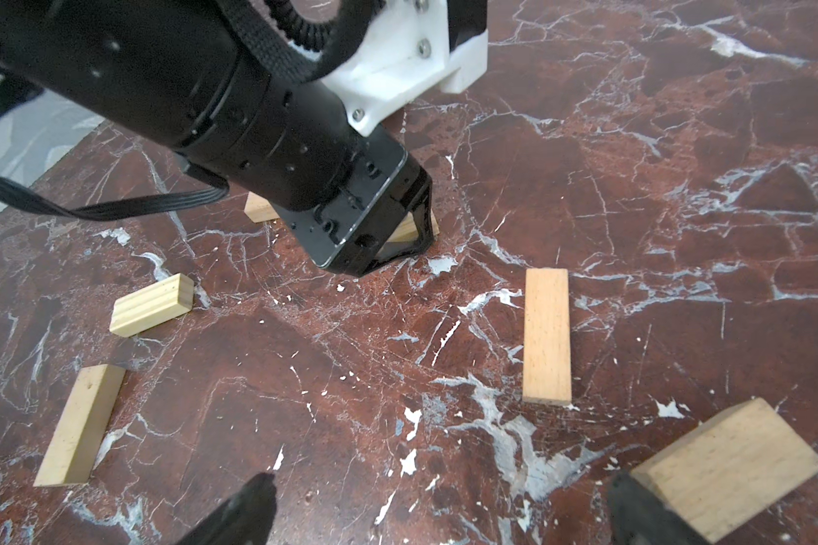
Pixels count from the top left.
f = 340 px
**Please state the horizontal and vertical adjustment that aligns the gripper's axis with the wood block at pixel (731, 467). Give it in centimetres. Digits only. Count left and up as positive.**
-12.4, -3.4

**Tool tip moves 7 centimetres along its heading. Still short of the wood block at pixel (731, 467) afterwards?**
Nope.

